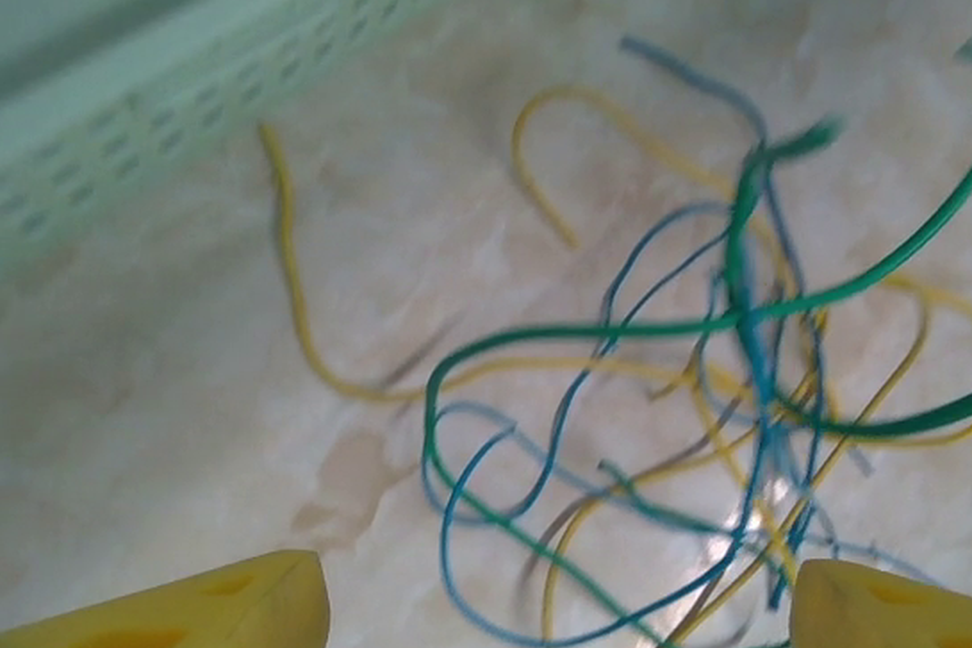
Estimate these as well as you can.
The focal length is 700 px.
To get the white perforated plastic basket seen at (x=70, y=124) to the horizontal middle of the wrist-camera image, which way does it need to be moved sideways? Right.
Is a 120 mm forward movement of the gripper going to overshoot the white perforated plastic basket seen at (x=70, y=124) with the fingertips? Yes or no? Yes.
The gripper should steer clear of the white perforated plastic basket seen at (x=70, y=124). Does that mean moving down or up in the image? Down.
